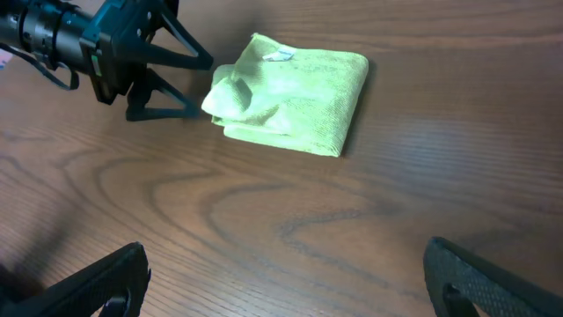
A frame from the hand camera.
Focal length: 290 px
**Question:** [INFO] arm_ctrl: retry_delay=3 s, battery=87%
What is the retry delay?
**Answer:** The retry delay is 3 s.

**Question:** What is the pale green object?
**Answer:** It is a folded cloth.

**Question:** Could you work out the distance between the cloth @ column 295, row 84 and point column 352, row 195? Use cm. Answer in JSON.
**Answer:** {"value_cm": 12.2}

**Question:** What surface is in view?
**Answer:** It is a brown wooden surface with visible grain.

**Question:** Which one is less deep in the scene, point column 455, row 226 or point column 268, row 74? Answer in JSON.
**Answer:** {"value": "point column 455, row 226"}

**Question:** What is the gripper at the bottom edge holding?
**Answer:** Nothing

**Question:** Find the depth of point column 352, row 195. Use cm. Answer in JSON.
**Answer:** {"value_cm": 26.2}

